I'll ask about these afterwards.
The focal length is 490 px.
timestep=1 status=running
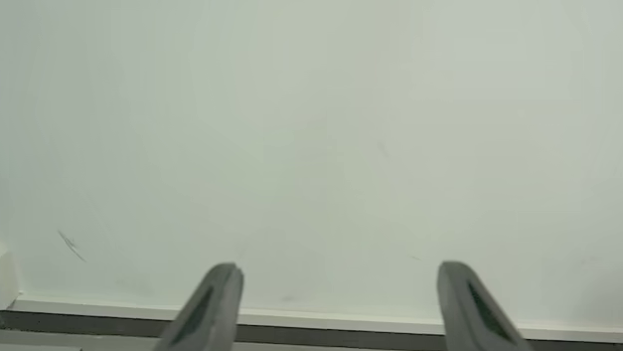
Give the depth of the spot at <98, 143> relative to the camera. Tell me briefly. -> Maybe 70.5 cm.
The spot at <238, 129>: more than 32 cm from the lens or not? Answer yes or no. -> Yes
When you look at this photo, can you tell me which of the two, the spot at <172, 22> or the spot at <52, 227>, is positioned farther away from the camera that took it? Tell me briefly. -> I'd go with the spot at <52, 227>.
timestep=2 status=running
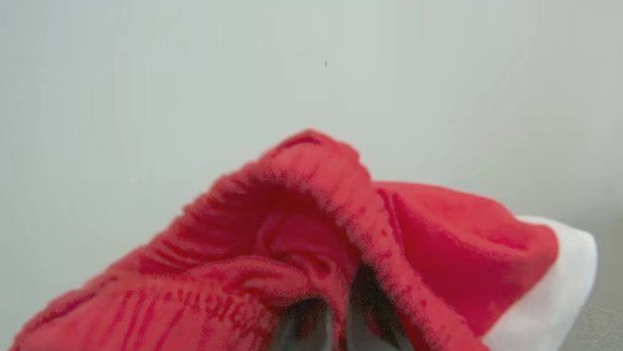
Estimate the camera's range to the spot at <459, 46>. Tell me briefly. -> The spot at <459, 46> sits about 82.5 cm away.
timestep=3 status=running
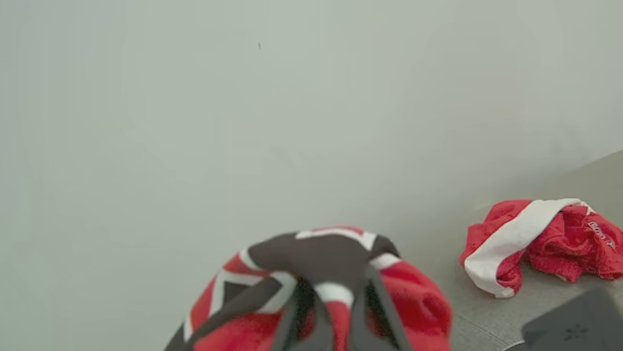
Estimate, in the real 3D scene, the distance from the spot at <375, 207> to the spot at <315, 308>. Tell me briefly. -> Straight line: 88.0 cm.
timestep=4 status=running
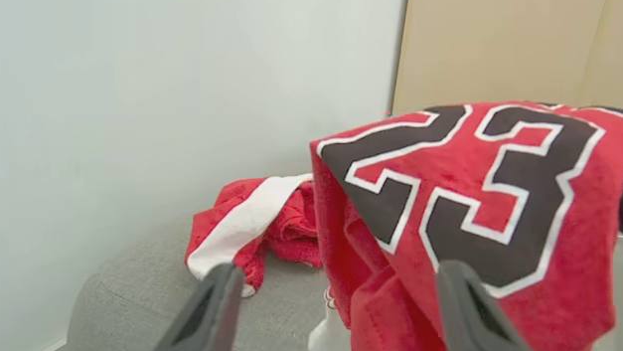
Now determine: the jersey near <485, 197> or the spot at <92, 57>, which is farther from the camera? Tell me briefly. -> The spot at <92, 57> lies farther out.
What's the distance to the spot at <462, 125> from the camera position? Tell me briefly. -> About 19.2 cm.
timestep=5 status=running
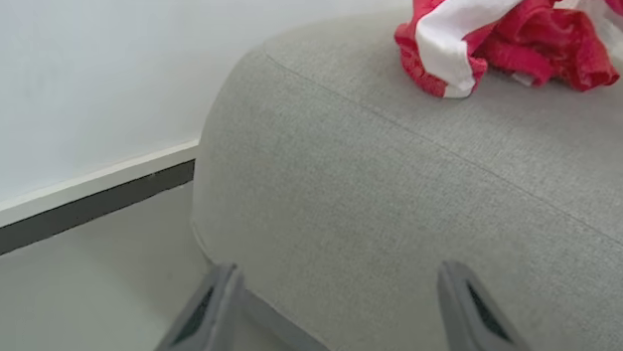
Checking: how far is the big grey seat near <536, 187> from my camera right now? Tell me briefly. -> Looks like 33.5 cm.
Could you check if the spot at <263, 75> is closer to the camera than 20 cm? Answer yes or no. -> No
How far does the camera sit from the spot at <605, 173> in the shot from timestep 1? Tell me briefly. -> Somewhere near 70.9 cm.
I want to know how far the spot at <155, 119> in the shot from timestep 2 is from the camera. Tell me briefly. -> 60.3 cm, roughly.
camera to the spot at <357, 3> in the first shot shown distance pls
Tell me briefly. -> Estimated at 63.9 cm.
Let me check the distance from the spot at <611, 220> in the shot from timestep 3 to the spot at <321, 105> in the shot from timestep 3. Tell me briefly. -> It comes to 47.2 cm.
